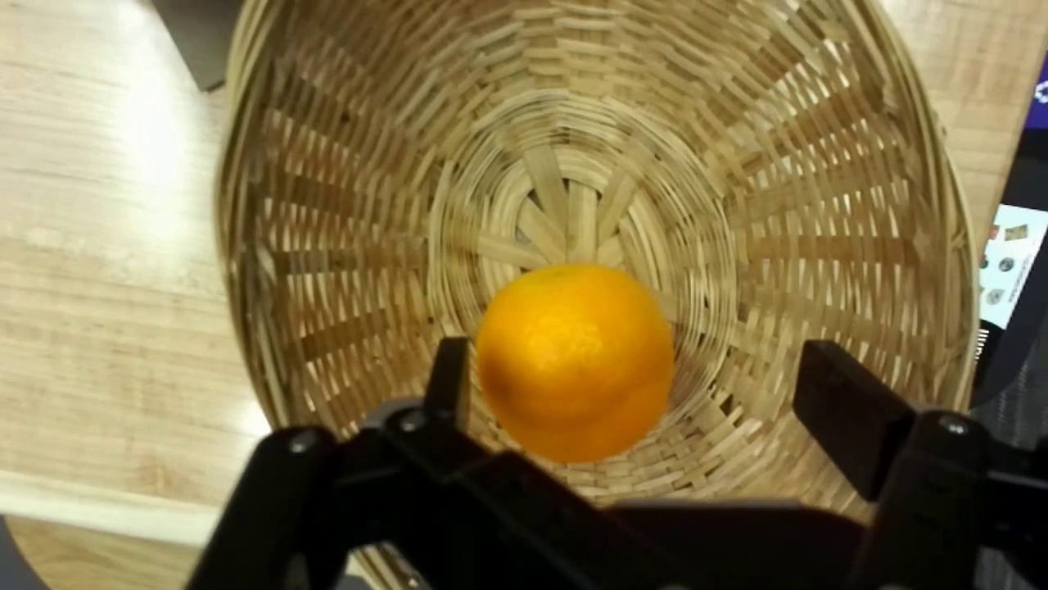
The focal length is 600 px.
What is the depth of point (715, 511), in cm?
9.3
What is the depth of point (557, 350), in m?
0.15
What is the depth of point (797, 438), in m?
0.18
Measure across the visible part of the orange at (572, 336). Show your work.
True size: about 5.5 cm
Endpoints: (568, 265), (581, 463)
Apparent size = sqrt((581 - 568)^2 + (463 - 265)^2) = 198 px
